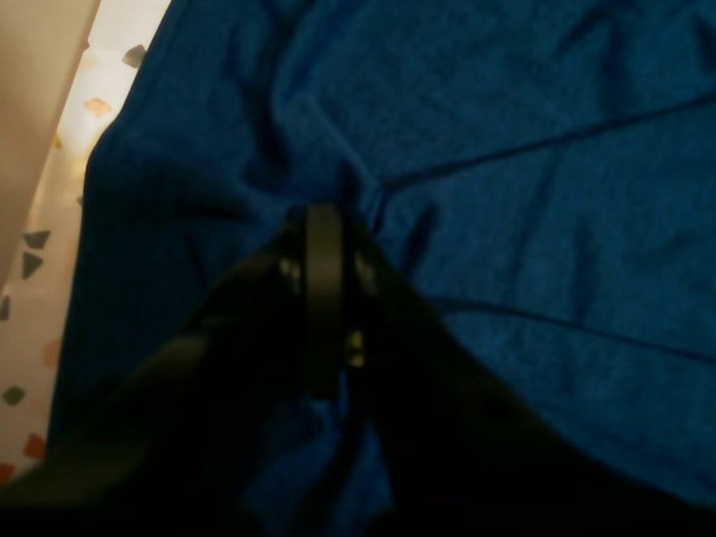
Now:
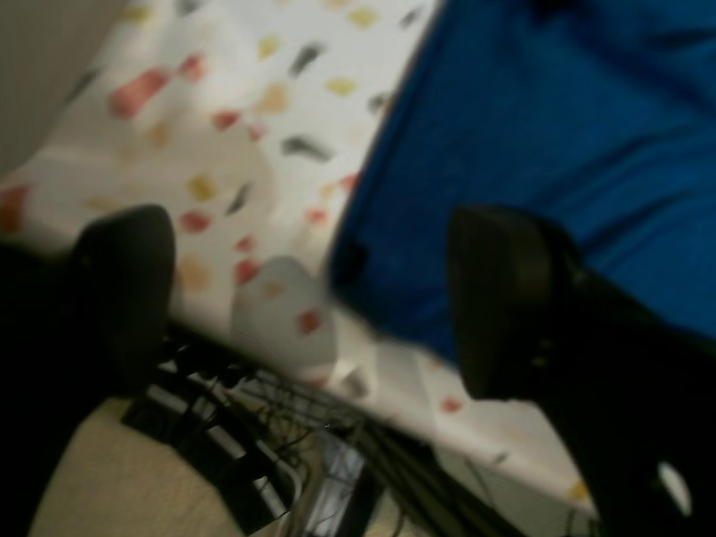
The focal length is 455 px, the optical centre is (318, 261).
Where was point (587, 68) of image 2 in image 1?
[490, 281]
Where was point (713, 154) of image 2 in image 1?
out of view
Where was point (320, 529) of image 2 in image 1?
out of view
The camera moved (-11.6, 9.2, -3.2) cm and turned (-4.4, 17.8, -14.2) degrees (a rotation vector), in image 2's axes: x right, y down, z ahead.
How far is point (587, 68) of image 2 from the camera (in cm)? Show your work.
Same point in image 1: (490, 281)
Lens distortion: small
Corrected for the turn = (490, 281) rotated by (4.4, -17.8, 14.2) degrees = (337, 268)
Shift in x = 337 - 587 = -250 px
Pixels from centre = 337 - 318 = 19 px
Depth = (focal length * move right - pixels from centre * move ahead) / shift = (455 * (-11.6) - 19 * (-3.2)) / (-250) = (-5278 - (-60.8)) / (-250) = -5217.2 / (-250) = 20.9 cm
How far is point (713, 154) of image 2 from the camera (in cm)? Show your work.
Same point in image 1: out of view, so can't triangulate
Depth ≈ 22.3 cm
